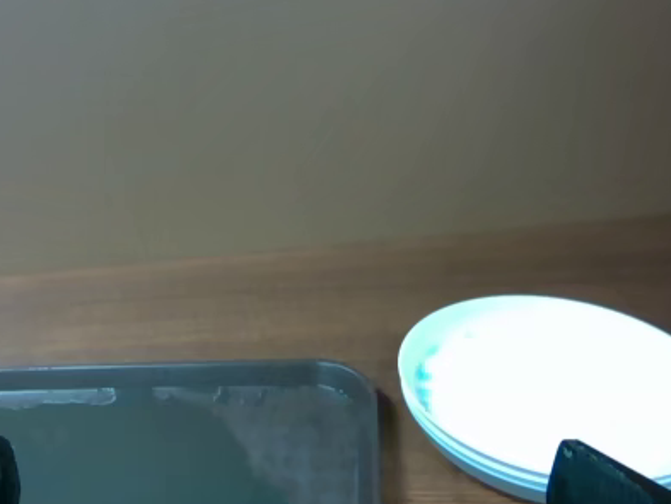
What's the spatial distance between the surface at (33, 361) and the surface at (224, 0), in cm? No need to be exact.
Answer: 38 cm
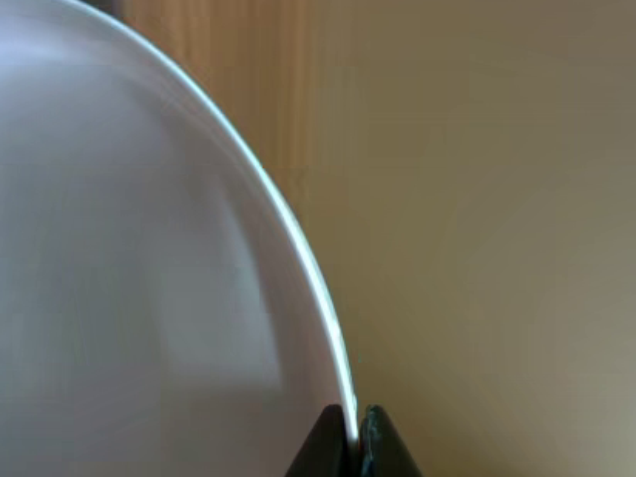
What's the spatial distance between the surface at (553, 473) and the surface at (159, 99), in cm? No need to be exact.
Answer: 66 cm
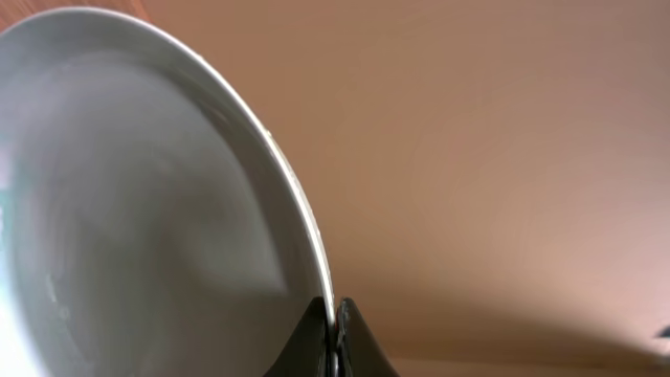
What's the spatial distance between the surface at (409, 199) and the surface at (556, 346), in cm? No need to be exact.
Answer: 48 cm
